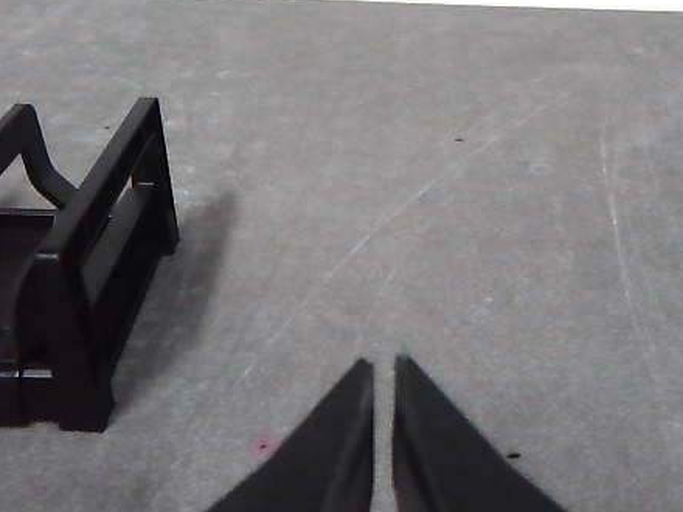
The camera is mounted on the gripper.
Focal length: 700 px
> What is the depth value of the rack at (44, 287) (cm)? Tell me briefly.
About 22.5cm from the camera.
> Of the spot at (562, 475) and the spot at (342, 388), which is a longer way from the camera? Tell me briefly.
It's the spot at (562, 475).
> What depth would a depth sensor at the camera report for the spot at (182, 262) (cm)? Tell me briefly.
I'd estimate 34.2cm.
